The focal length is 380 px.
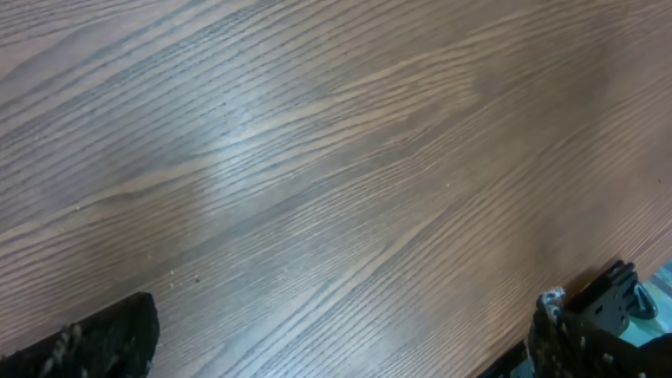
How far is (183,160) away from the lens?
32.8 centimetres

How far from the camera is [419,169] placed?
0.406 meters

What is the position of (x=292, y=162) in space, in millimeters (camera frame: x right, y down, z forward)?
(-40, -25, 360)

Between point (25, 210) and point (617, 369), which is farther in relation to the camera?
point (25, 210)

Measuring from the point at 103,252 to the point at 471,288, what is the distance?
14.67 inches

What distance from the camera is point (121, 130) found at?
0.310m

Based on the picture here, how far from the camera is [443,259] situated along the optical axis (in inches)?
16.72

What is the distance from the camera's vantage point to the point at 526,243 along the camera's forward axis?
18.30 inches

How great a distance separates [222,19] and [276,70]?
2.41 inches

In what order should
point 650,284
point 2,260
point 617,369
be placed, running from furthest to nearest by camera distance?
point 650,284
point 2,260
point 617,369

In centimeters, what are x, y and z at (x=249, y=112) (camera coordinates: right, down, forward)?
(-7.6, -6.8, 34.3)

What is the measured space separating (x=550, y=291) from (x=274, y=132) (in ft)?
1.319

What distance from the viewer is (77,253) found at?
0.306 meters

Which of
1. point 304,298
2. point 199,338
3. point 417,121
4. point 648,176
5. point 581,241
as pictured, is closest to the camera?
point 199,338

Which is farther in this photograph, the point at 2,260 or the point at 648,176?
the point at 648,176

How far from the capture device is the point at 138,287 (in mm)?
323

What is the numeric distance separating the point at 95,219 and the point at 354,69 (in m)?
0.261

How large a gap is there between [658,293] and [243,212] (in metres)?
1.138

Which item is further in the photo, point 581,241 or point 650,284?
point 650,284

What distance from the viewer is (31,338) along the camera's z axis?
0.300m

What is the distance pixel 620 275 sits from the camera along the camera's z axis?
499mm

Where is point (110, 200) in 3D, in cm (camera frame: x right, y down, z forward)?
(-18.0, 0.9, 31.1)

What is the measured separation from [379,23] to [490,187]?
22.2 cm
